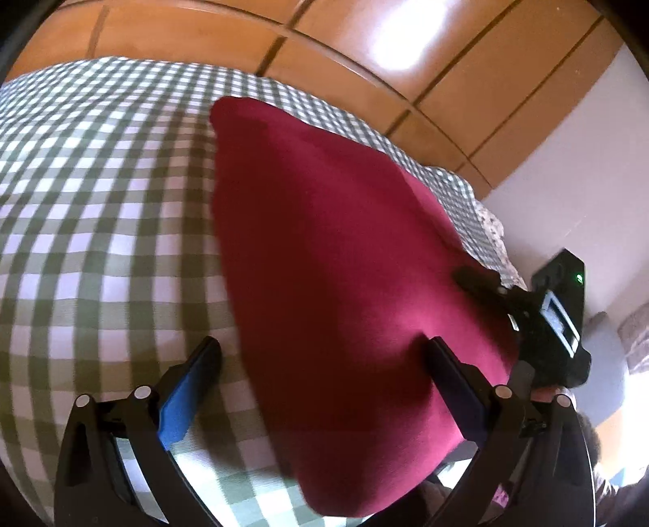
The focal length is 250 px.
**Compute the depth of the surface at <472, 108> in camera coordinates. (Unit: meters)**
It's about 0.583 m away.

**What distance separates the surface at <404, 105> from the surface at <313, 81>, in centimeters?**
Looks like 26.6 cm.

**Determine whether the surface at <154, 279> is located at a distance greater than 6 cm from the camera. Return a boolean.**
True

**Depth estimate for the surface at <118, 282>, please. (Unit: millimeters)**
About 102 mm from the camera.

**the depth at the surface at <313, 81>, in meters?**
Looks like 0.436 m.

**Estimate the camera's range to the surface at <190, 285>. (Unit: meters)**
Roughly 0.127 m from the viewpoint.

